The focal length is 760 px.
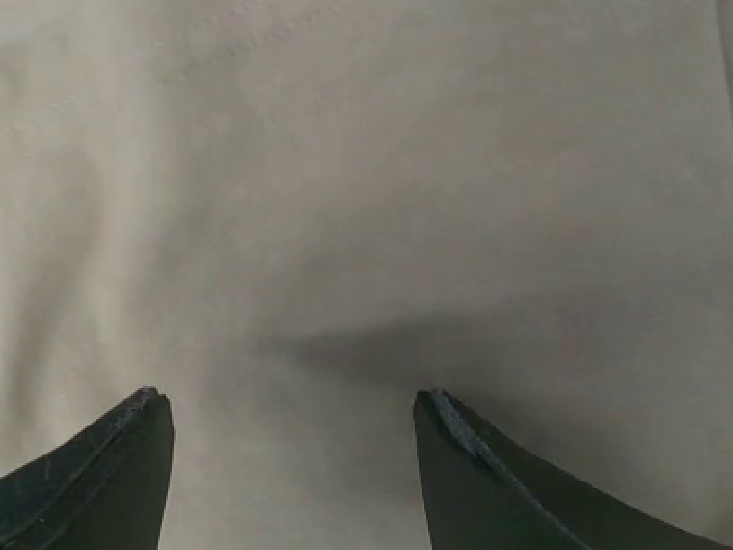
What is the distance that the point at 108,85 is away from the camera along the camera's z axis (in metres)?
0.167

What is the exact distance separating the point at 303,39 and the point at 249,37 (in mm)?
12

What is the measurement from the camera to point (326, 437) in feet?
0.572

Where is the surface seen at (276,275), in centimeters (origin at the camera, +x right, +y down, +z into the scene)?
(-2.0, 0.0, 16.8)

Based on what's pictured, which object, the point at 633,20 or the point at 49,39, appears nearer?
the point at 633,20

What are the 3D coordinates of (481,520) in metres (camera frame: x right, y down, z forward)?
(0.015, 0.032, 0.099)

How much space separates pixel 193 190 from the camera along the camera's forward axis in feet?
0.550

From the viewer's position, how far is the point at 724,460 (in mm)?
149

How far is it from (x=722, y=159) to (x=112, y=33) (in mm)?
123

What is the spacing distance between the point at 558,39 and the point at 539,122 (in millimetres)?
14

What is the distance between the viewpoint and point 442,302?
158mm

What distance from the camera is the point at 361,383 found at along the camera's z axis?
6.61 inches

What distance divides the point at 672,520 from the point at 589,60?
0.298 ft

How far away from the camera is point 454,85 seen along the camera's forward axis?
0.146 metres

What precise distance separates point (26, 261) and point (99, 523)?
0.106m

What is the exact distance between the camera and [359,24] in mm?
148

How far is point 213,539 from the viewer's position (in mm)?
186

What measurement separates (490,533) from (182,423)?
0.351 ft

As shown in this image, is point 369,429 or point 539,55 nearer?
point 539,55

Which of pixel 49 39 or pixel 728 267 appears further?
pixel 49 39

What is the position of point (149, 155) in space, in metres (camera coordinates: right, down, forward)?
(-0.049, -0.027, 0.168)
